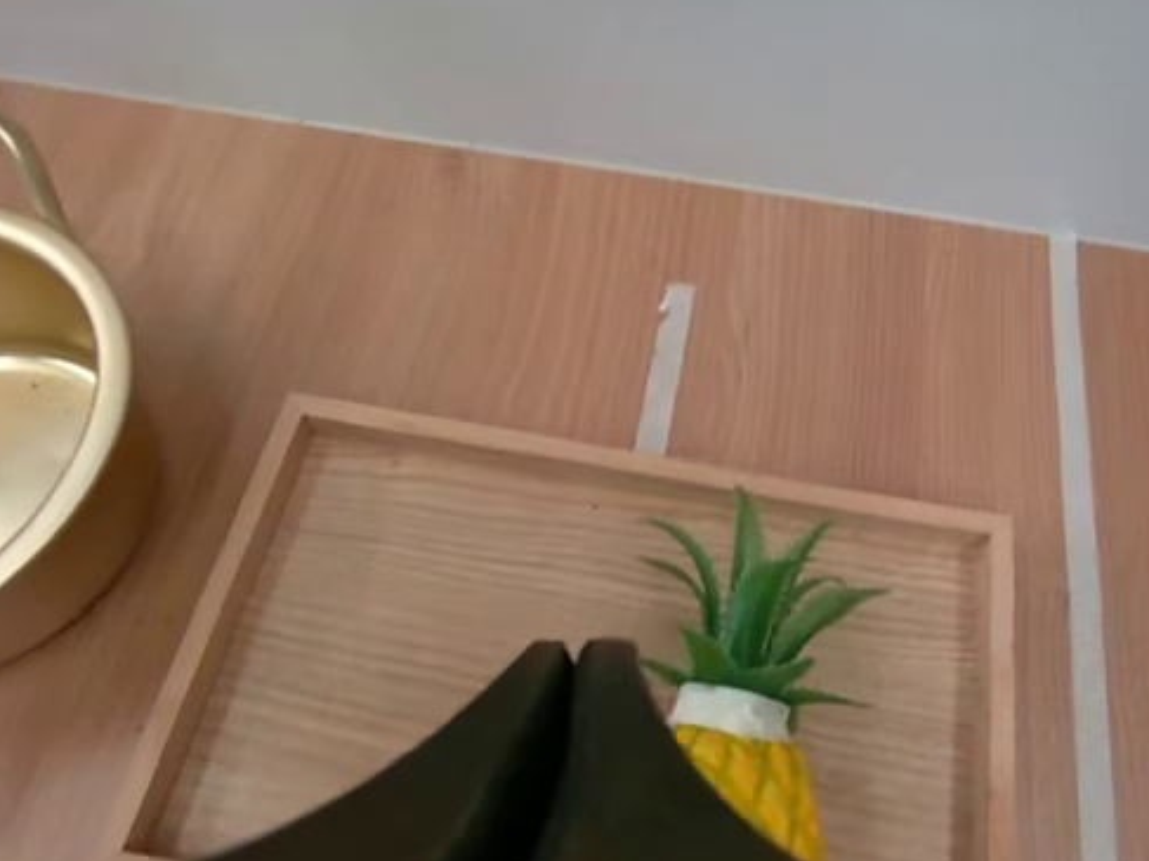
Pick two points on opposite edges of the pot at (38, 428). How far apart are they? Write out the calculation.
Actual span ≈ 16.1 cm
Endpoints: (38, 156), (38, 642)
Span in pixels = 642 − 156 = 486 px
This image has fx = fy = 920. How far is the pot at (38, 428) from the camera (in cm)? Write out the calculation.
Depth = focal length × actual span ÷ span in pixels = 920 × 16.1 ÷ 486 = 30.5 cm
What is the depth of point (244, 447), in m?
0.340
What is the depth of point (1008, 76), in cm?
33.4
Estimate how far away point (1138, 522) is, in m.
0.342
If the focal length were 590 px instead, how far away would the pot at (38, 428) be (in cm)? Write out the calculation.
Depth = focal length × actual span ÷ span in pixels = 590 × 16.1 ÷ 486 = 19.5 cm
